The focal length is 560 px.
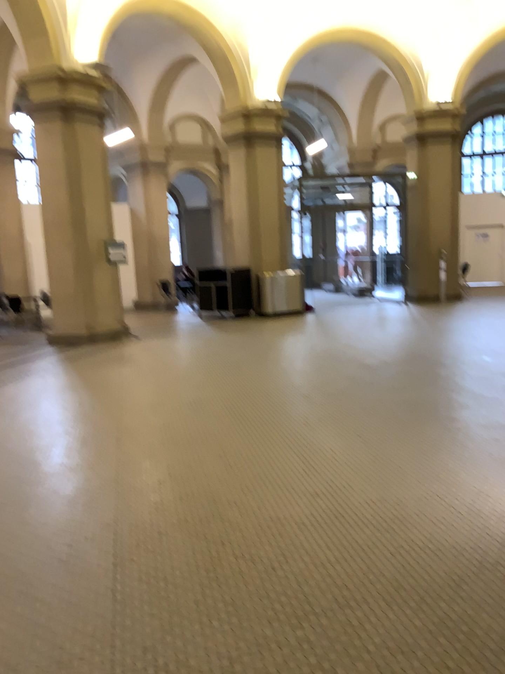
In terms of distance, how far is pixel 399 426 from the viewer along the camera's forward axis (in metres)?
4.60

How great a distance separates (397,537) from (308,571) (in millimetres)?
561

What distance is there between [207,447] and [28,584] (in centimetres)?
188

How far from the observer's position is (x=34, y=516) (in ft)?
11.1

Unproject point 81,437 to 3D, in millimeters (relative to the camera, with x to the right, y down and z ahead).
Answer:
(-1445, 856, 4711)

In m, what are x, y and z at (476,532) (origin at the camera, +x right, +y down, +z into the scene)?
(1.16, 1.02, 2.92)

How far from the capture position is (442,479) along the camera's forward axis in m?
3.58

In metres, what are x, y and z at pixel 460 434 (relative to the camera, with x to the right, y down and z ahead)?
(1.60, 0.77, 4.35)

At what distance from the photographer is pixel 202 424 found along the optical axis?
4.93 m

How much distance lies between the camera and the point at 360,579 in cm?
256

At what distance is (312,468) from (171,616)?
5.57ft

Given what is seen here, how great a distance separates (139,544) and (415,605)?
1.42 m

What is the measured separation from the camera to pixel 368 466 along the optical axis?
3861mm

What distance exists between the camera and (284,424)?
4.84m

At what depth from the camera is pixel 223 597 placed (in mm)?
2477

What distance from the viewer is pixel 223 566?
8.92 feet

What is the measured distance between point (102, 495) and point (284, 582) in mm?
1523
